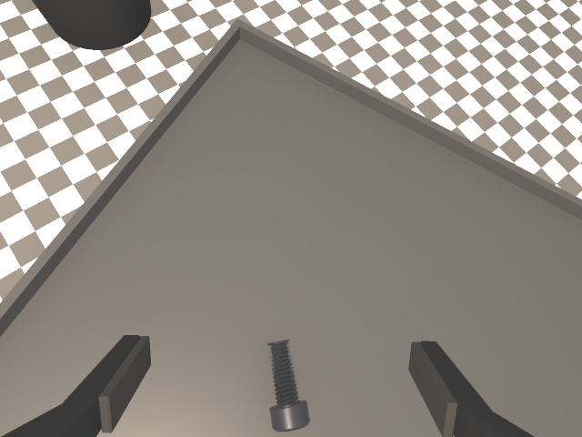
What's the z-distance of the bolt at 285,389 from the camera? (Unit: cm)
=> 12.1 cm
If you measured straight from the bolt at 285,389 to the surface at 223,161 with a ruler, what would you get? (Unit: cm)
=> 8.9 cm
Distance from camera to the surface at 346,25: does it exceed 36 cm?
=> Nope
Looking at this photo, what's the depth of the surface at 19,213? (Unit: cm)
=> 14.3 cm
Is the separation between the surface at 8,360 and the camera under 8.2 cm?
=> Nope
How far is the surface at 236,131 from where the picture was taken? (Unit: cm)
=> 16.1 cm
